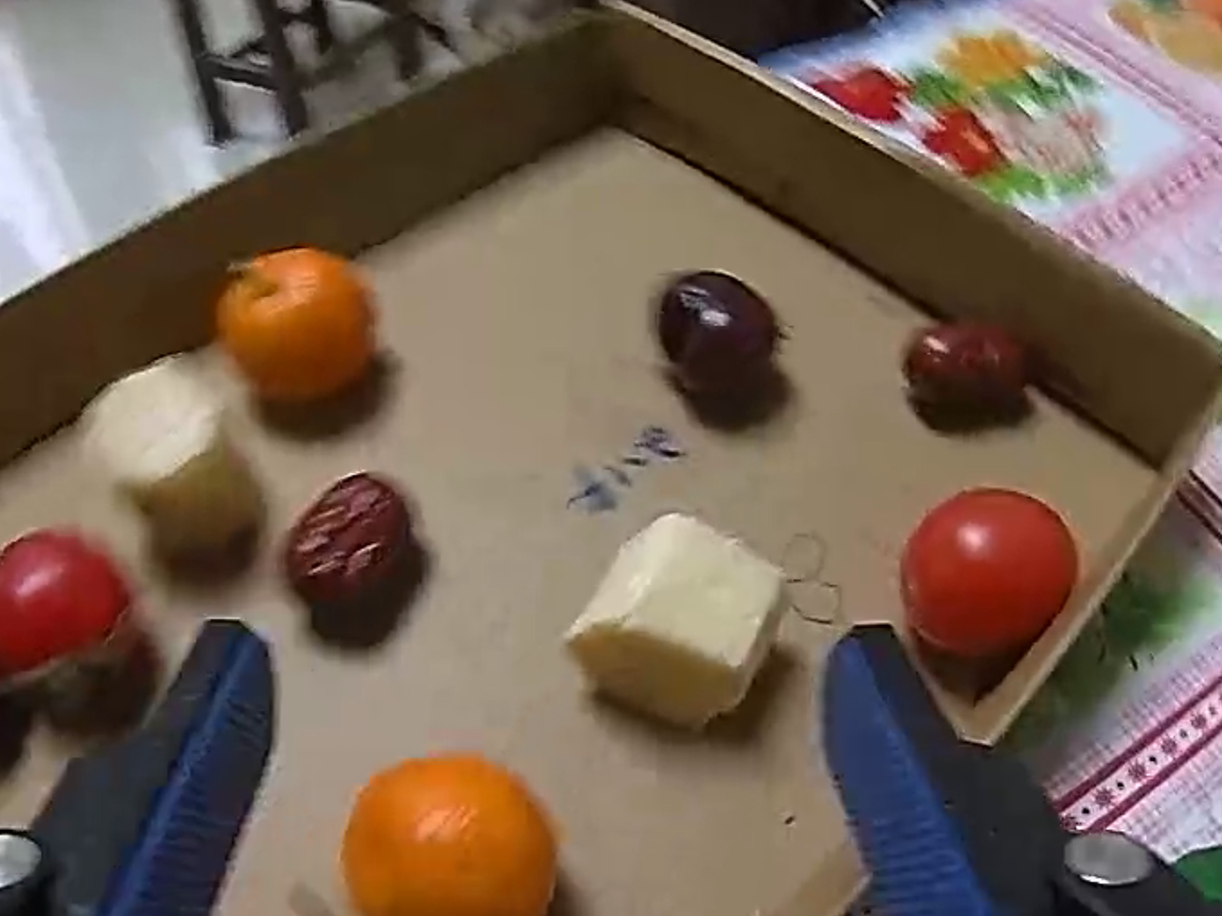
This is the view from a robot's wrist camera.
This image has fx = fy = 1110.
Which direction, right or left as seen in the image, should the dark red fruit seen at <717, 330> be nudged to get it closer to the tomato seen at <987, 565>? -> right
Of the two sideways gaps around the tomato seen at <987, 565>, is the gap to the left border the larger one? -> yes
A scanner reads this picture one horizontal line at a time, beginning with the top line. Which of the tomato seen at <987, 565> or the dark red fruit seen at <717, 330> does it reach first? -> the dark red fruit
